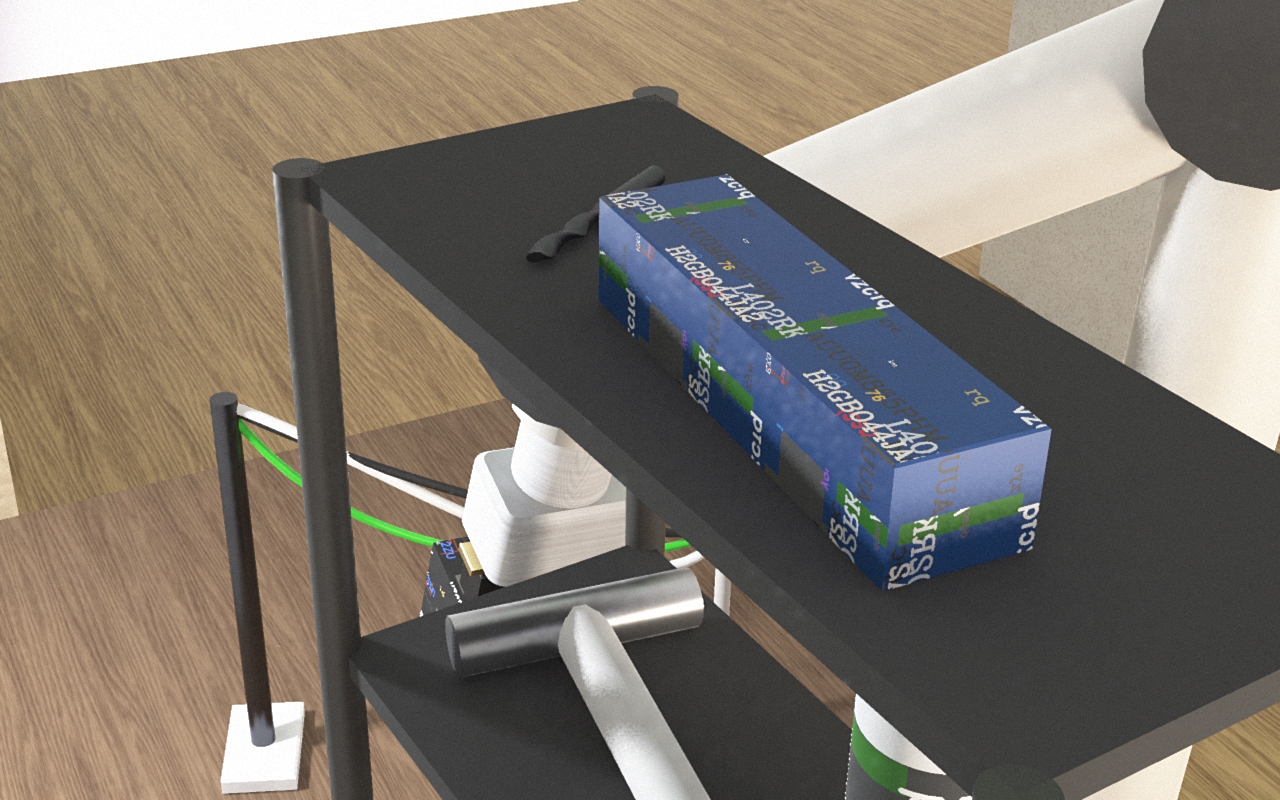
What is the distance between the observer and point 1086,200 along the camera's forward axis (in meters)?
0.747

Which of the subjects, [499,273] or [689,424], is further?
[499,273]

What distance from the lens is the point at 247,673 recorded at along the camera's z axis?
1.341 m

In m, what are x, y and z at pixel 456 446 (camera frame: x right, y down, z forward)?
(-0.186, 0.047, 1.793)

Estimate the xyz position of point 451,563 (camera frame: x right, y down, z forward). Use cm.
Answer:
(-11.8, 10.2, 110.6)

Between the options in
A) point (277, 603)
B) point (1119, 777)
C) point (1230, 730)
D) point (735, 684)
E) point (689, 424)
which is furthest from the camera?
point (1230, 730)

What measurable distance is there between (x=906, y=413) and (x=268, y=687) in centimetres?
100.5

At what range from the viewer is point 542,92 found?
492.9 centimetres

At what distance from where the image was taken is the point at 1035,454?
43.9 cm

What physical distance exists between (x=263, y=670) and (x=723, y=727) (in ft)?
2.273

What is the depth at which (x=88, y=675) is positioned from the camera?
4.829ft

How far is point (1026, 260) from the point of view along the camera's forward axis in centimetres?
380.6

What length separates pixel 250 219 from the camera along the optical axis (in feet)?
13.672

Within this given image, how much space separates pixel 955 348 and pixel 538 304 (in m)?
0.133

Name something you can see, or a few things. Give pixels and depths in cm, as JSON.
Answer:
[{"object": "box", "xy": [824, 381], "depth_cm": 45.4}]

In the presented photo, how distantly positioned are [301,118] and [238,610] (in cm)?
358.7

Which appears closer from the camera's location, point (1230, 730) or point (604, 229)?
point (604, 229)

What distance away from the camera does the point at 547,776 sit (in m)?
0.707
